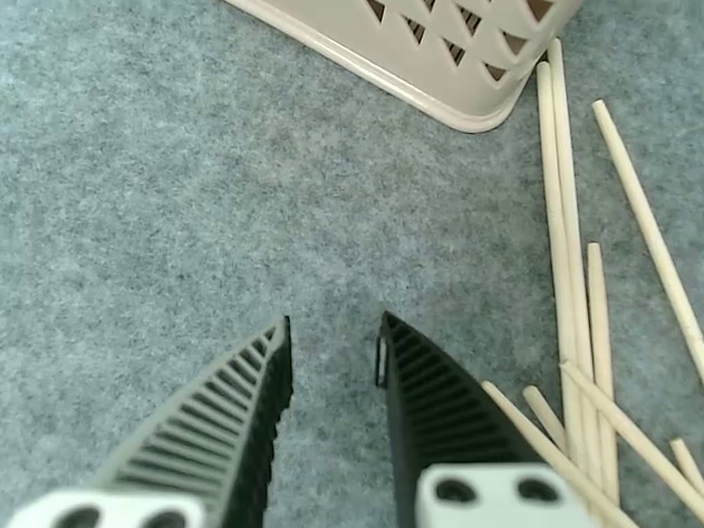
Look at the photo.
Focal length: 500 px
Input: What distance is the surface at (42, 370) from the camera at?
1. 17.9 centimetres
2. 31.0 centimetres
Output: 1.
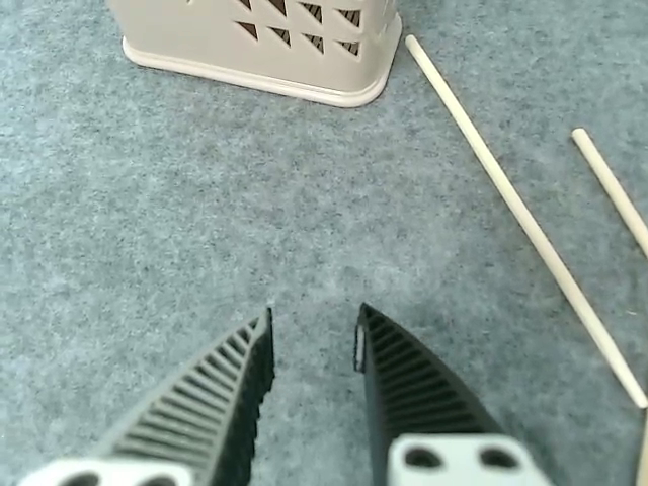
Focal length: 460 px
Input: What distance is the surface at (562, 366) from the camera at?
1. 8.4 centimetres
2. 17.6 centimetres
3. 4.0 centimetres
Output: 2.
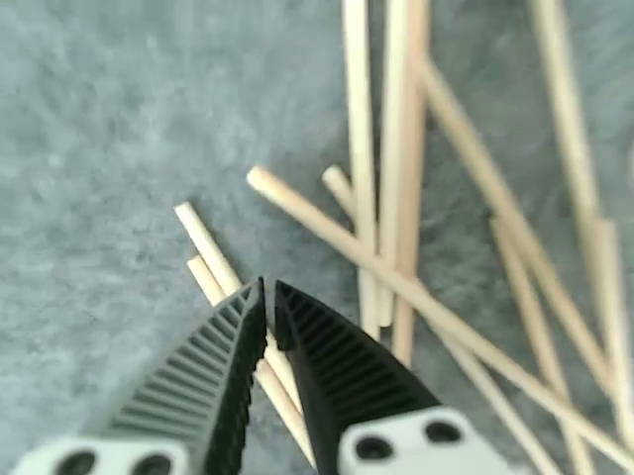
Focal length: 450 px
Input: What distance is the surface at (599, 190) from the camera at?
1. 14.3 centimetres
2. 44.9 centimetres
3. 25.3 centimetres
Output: 1.
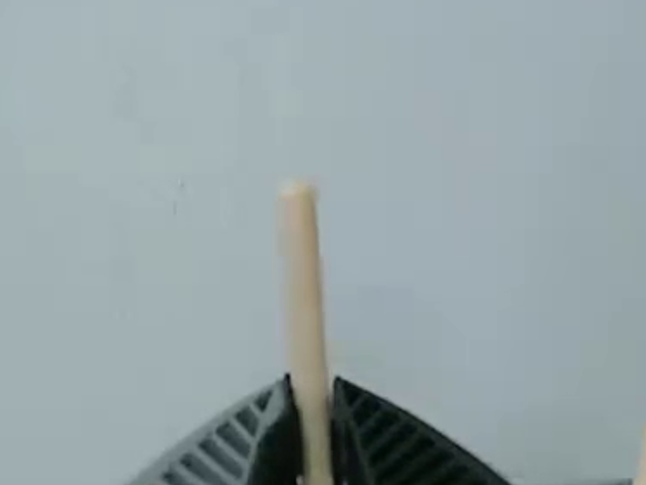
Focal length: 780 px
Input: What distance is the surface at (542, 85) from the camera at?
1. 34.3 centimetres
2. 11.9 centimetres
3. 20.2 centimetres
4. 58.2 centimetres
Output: 1.
